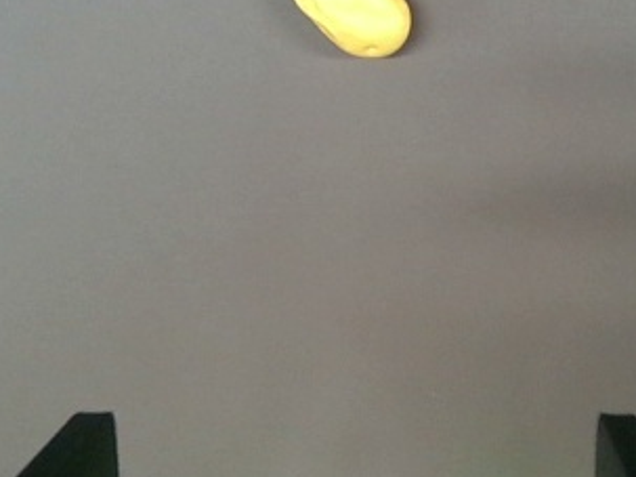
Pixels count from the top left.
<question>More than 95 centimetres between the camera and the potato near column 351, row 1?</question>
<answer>no</answer>
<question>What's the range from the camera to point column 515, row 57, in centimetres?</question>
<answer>58 centimetres</answer>
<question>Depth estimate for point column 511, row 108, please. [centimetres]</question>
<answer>59 centimetres</answer>
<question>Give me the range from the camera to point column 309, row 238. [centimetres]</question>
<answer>65 centimetres</answer>
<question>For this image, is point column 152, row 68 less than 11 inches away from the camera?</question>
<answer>no</answer>
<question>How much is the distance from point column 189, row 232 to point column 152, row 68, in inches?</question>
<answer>5 inches</answer>
